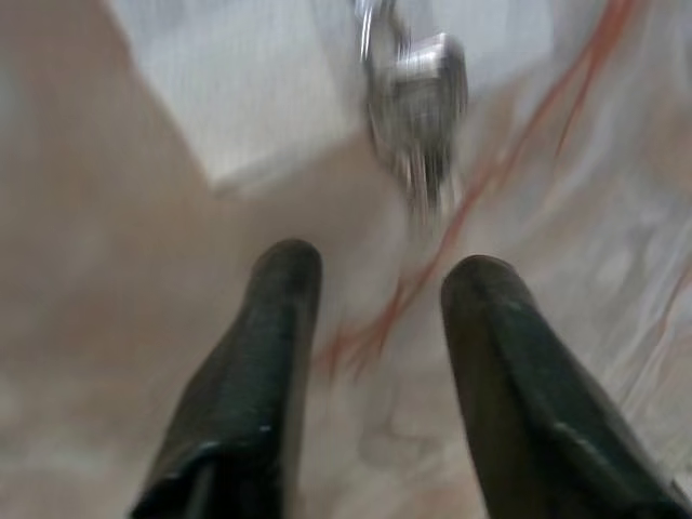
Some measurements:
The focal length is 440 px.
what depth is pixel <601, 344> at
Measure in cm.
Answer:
24.6
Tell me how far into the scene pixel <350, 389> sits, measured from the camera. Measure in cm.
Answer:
16.7
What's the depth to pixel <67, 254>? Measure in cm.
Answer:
10.0
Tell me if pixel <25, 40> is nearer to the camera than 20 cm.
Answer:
yes
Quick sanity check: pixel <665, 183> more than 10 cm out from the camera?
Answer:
yes
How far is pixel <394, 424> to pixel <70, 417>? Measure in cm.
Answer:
12.7
